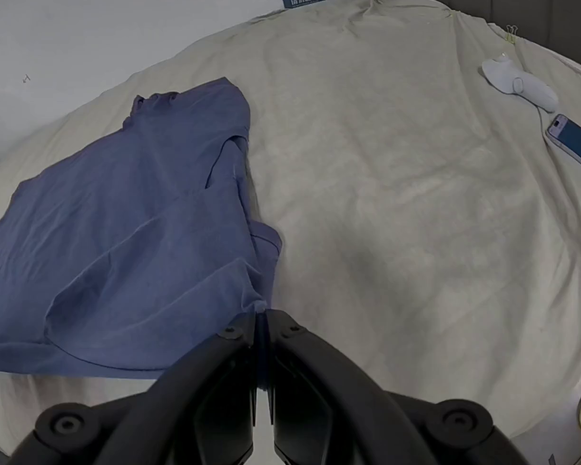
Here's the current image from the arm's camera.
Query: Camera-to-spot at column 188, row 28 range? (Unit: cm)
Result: around 79.4 cm
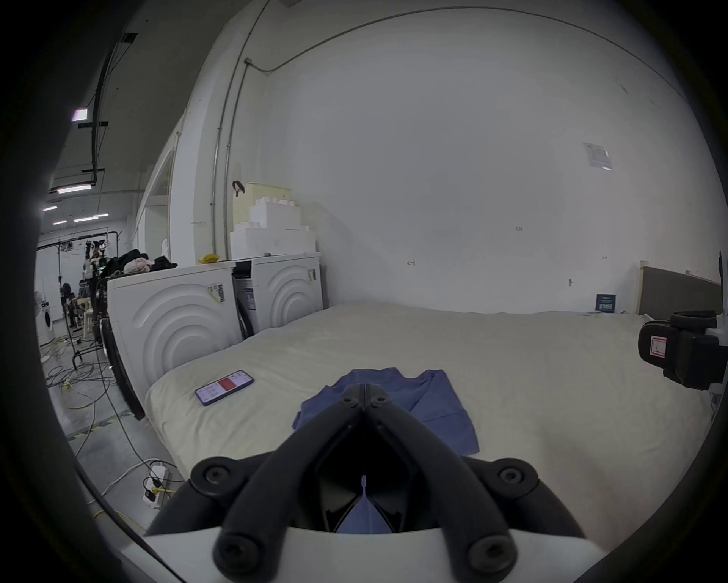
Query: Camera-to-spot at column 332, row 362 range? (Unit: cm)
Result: around 61.6 cm
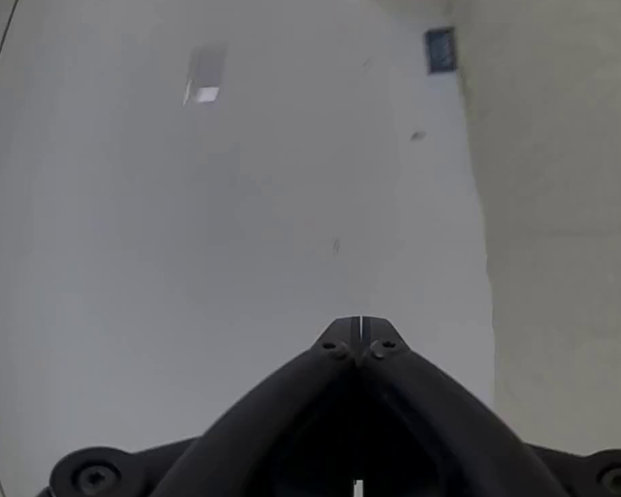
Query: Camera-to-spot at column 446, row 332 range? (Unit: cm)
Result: around 113.6 cm
